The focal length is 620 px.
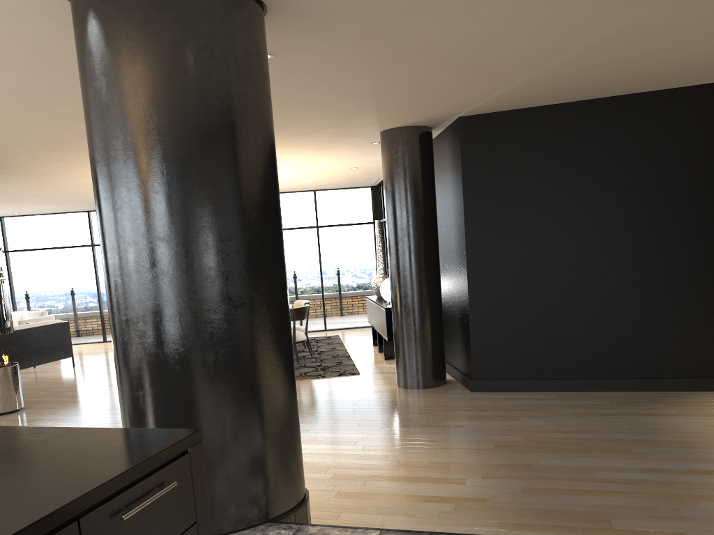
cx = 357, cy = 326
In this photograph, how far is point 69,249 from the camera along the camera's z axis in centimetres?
1269

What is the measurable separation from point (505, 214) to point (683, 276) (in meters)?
1.69

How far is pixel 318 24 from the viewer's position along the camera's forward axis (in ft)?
10.8

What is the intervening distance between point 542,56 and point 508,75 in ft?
1.44

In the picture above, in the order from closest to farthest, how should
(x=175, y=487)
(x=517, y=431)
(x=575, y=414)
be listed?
(x=175, y=487)
(x=517, y=431)
(x=575, y=414)

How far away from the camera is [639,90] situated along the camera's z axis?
5421 mm

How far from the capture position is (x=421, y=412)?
565cm

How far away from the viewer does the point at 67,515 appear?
3.90ft

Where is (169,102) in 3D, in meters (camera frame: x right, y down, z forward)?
(-0.81, -0.97, 2.68)

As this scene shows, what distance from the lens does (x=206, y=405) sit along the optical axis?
2846mm

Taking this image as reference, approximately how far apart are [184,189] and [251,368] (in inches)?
34.6

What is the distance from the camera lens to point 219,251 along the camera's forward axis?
2.81 meters

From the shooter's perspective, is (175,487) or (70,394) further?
(70,394)

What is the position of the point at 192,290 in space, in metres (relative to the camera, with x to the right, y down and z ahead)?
(-0.74, -0.16, 2.78)

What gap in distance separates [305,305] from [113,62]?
20.2ft

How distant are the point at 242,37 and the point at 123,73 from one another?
22.6 inches

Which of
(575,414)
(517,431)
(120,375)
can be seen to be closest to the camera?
(120,375)

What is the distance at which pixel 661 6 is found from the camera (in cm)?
342

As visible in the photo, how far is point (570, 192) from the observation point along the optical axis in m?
5.77

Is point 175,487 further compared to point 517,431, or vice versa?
point 517,431

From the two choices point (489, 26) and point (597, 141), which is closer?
point (489, 26)

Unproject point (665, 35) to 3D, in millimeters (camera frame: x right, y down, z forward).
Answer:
(1971, -1863, 3933)

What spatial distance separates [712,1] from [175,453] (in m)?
3.71
